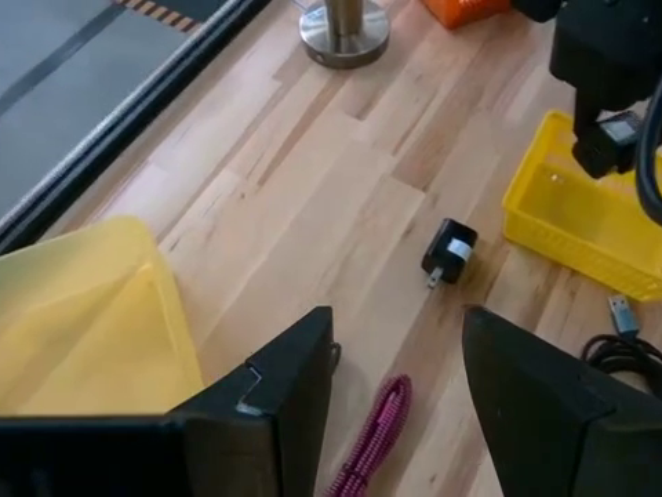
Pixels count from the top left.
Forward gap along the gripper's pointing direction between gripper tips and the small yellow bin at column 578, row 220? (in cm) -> Around 29.5 centimeters forward.
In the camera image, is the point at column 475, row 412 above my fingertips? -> No.
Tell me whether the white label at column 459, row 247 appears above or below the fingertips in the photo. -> The white label at column 459, row 247 appears above the fingertips in the photo.
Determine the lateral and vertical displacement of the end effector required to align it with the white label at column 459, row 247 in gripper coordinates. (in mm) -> You'd move 64 millimeters right and 62 millimeters down.
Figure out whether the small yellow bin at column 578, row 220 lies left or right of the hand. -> Right, no doubt.
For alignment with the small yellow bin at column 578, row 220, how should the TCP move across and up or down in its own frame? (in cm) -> Move 18.2 centimeters right and 5.5 centimeters down.
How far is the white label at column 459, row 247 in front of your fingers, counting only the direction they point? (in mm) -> 239 millimeters ahead.
